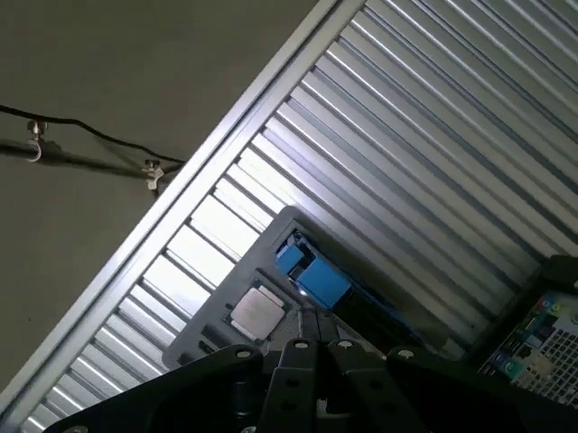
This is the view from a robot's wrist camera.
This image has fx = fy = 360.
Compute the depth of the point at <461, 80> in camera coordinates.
14.2 inches from the camera.
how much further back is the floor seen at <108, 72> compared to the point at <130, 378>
That's about 30.0 inches.
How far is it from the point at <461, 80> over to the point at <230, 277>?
About 12.1 inches.
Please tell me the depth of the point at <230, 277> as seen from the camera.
Looks like 14.0 inches.
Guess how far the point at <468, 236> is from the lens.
Around 14.4 inches.
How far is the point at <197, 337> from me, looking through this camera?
It's roughly 13.2 inches from the lens.
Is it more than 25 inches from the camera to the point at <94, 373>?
no
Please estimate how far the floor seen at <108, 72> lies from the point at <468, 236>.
approx 46.6 inches
